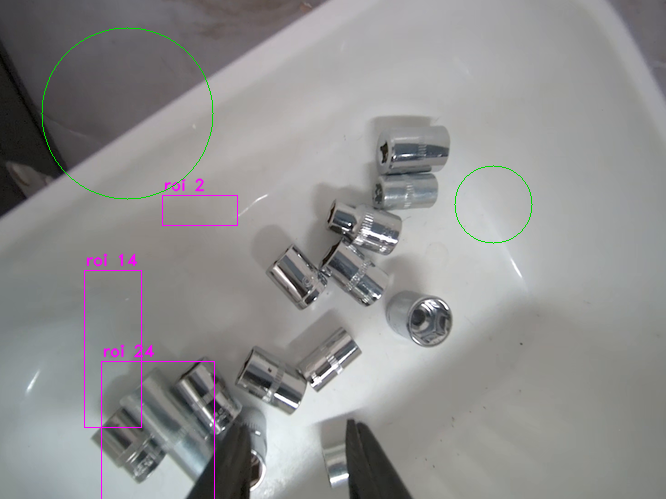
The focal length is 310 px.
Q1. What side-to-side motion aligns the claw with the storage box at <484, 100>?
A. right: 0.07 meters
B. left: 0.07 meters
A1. A.

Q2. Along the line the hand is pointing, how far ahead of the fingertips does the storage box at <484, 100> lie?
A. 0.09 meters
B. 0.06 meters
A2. B.

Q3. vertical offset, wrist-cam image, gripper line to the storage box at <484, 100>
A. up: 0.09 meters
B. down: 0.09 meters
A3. A.

